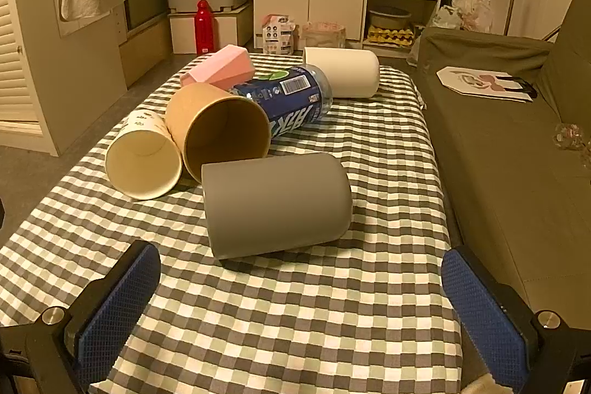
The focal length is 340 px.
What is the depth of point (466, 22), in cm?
182.1
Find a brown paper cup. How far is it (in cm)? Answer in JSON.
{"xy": [212, 123], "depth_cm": 33.5}
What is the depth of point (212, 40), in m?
1.958
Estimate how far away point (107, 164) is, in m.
0.264
